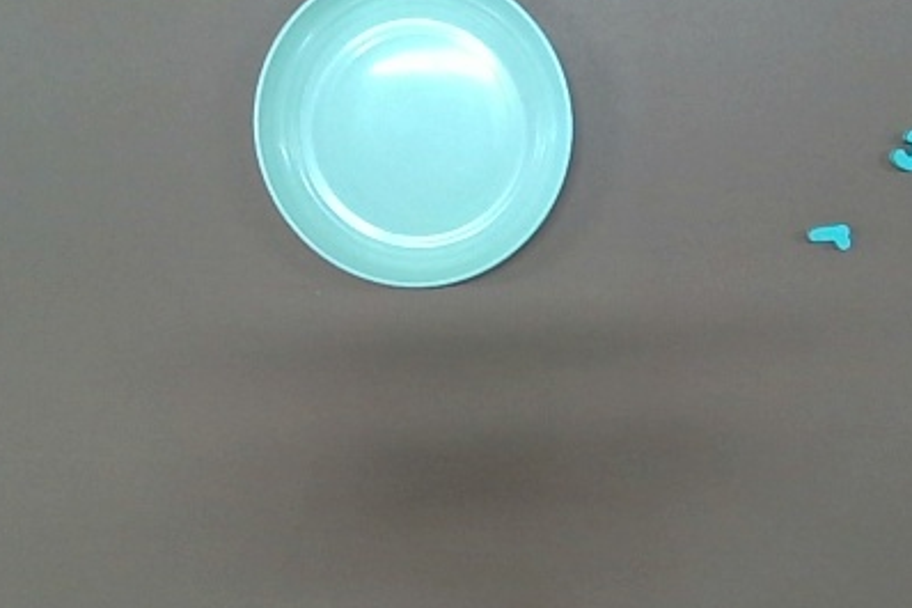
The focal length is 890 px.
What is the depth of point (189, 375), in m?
0.610
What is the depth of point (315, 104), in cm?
56.2
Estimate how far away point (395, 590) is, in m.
0.632
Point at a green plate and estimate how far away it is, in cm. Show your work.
Location: (409, 99)
Endpoints: (255, 123), (571, 123)
Size in pixels = 571 - 255 = 316 px
Real size ≈ 19.7 cm
Distance = focal length · real size / size in pixels = 890 · 19.7 / 316 = 55.5 cm
